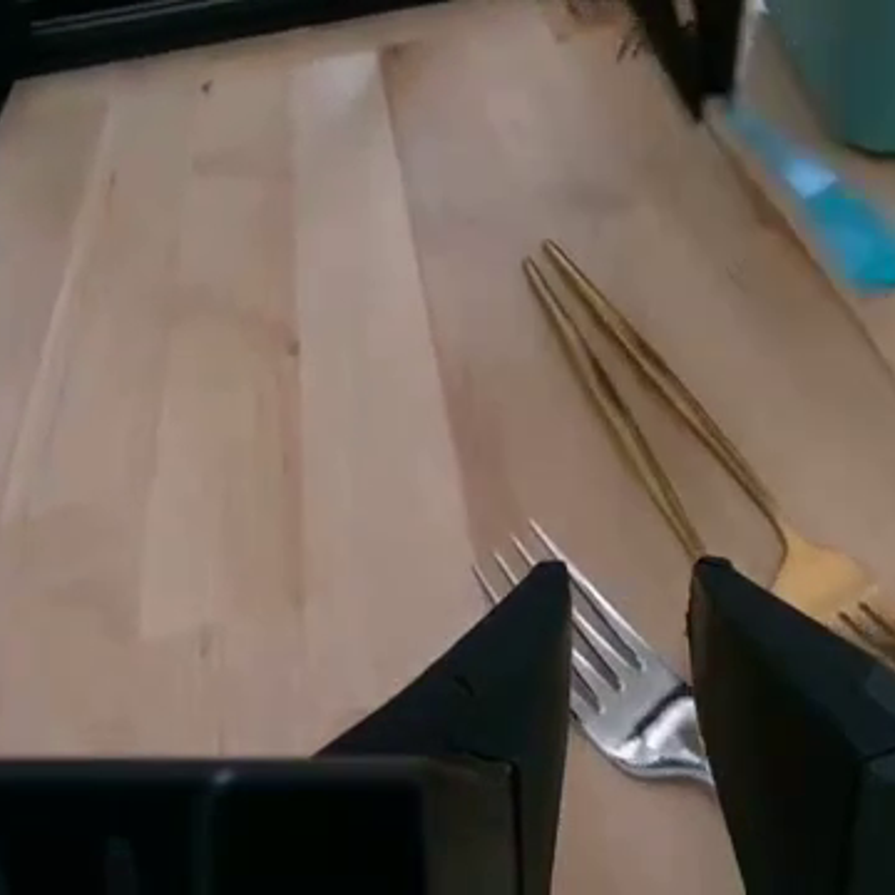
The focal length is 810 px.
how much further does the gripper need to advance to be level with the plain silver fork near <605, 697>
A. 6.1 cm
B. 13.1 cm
A.

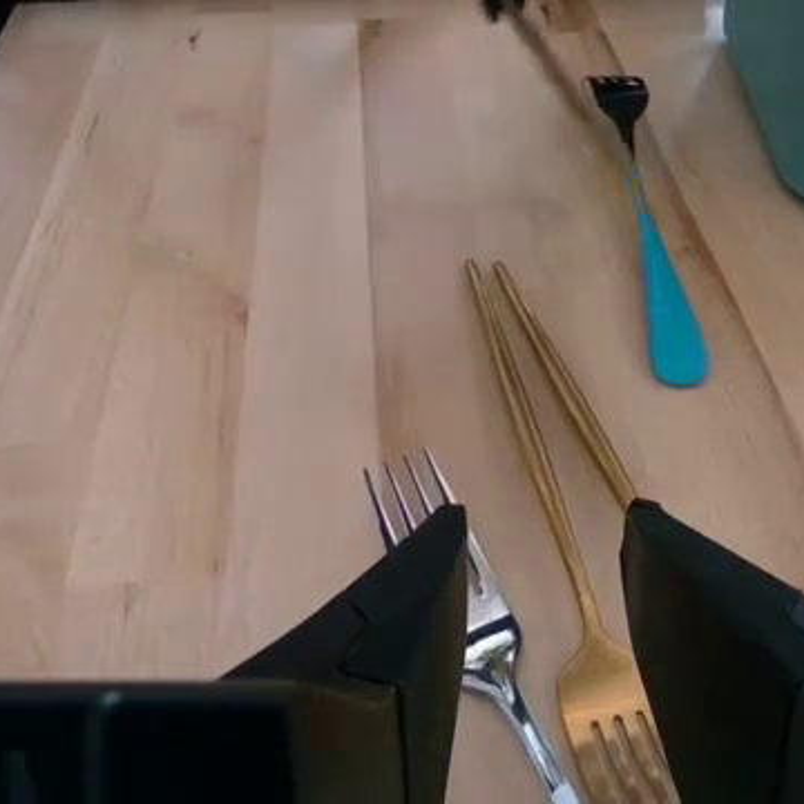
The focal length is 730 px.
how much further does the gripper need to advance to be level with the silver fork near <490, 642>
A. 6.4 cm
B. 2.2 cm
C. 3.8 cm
A.

